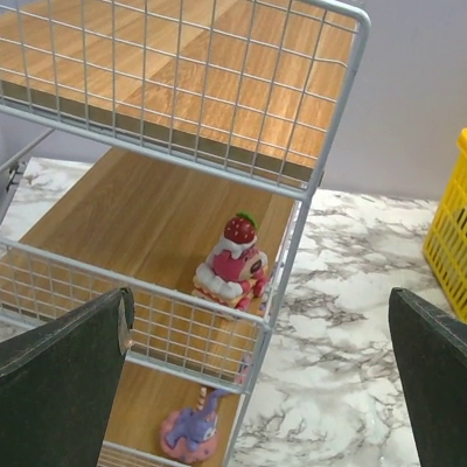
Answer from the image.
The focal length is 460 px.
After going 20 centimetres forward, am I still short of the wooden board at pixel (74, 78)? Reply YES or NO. NO
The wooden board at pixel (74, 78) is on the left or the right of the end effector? left
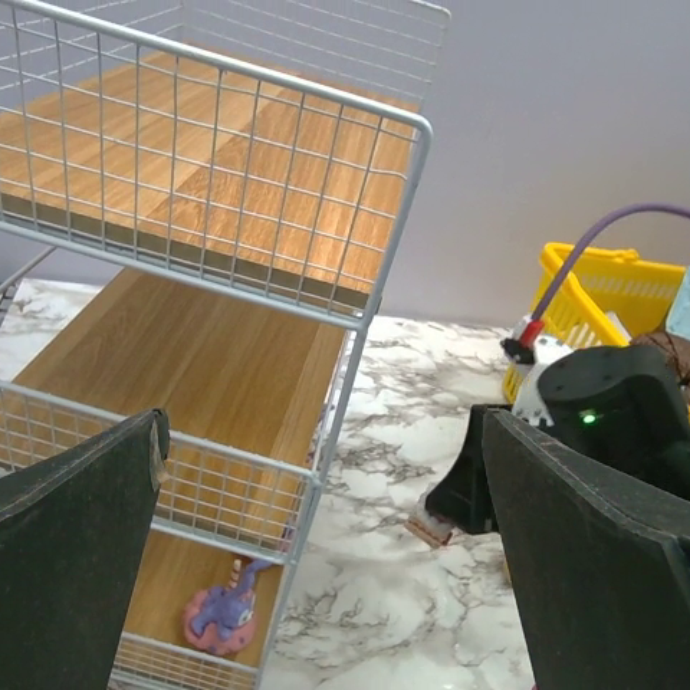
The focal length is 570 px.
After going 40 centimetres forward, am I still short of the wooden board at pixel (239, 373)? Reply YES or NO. NO
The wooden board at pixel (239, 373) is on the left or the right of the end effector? left
